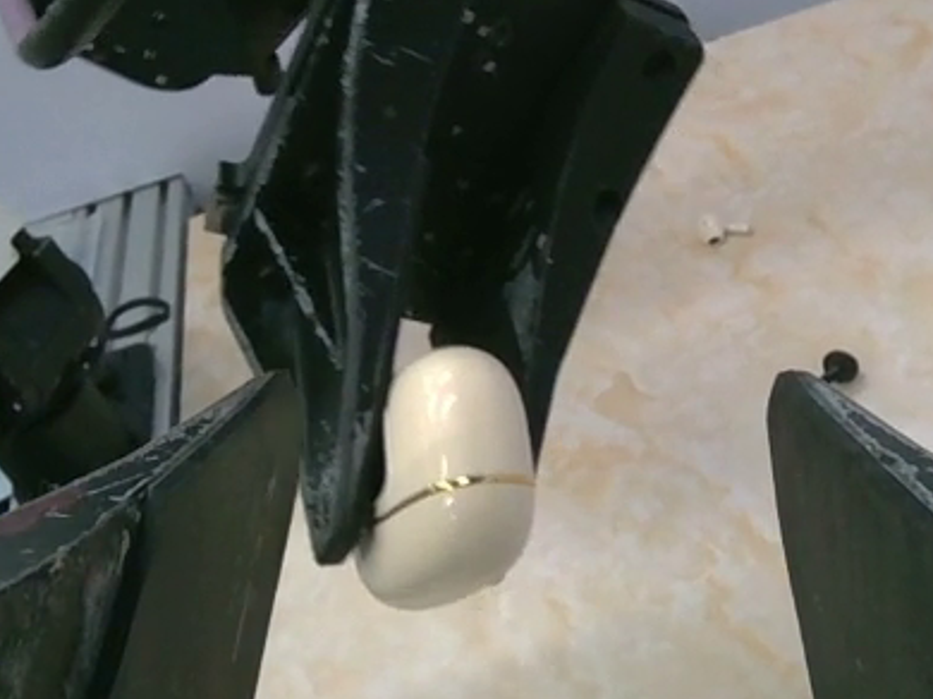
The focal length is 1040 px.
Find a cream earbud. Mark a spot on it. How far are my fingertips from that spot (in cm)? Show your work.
Where the fingertips would meet: pixel (535, 394), depth: about 14.9 cm
Cream earbud: pixel (453, 513), depth: about 17.7 cm
Ahead = object depth - fingertip depth = 17.7 - 14.9 = 2.8 cm
Right of the fingertips: about -1.5 cm
Down from the fingertips: about 2.4 cm
Distance = sqrt(ahead^2 + right^2 + down^2) = sqrt(2.8^2 + (-1.5)^2 + 2.4^2) = 4.0 cm
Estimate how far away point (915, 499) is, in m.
0.10
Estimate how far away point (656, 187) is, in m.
0.68
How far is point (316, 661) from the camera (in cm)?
46.1
